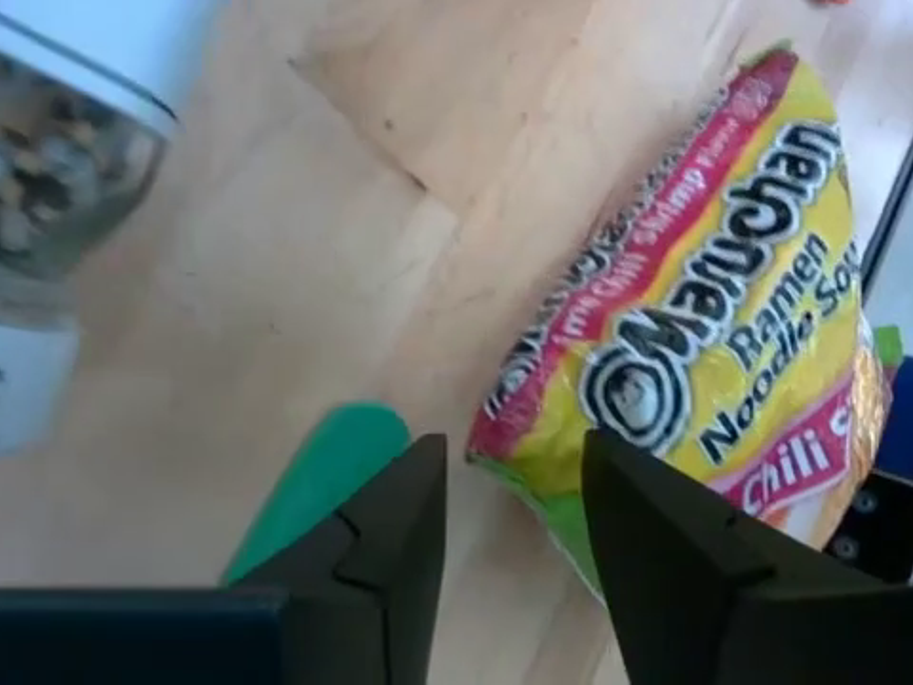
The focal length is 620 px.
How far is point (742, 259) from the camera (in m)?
0.124
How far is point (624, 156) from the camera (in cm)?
15.4
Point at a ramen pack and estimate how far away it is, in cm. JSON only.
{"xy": [691, 349], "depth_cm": 11.5}
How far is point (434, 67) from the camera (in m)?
0.116
